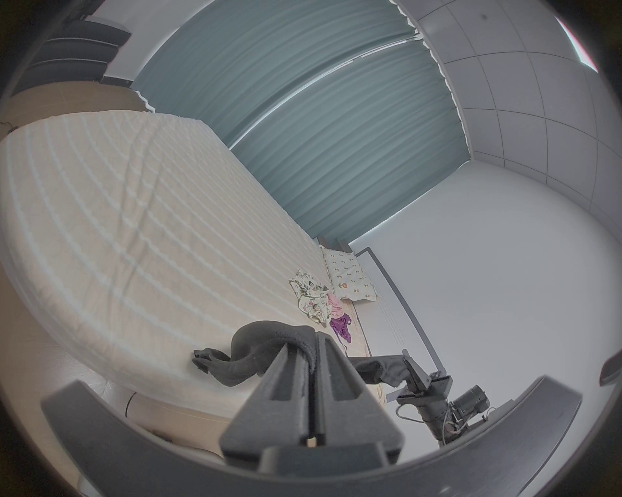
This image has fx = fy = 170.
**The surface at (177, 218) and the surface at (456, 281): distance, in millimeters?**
It comes to 1729 millimeters.

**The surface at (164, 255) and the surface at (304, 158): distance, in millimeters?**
It comes to 1599 millimeters.

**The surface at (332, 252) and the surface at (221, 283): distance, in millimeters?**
It comes to 1411 millimeters.

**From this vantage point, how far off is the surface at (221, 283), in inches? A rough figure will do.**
Roughly 18 inches from the viewpoint.

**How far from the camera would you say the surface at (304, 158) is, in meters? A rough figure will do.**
Looks like 1.60 meters.

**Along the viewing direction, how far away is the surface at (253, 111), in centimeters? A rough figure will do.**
Maybe 127 centimeters.

